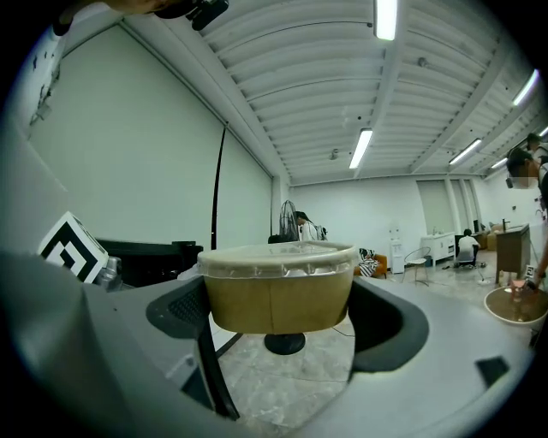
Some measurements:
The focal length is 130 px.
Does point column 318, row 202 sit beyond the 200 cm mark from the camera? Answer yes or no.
Yes
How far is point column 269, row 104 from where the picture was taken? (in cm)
Point column 269, row 104 sits about 152.3 cm away.
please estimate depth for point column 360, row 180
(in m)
Somewhere near 3.185 m.
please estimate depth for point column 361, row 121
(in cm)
166.0 cm, roughly.
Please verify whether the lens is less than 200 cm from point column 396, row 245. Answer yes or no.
No
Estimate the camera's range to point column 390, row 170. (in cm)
I'd estimate 277.4 cm.
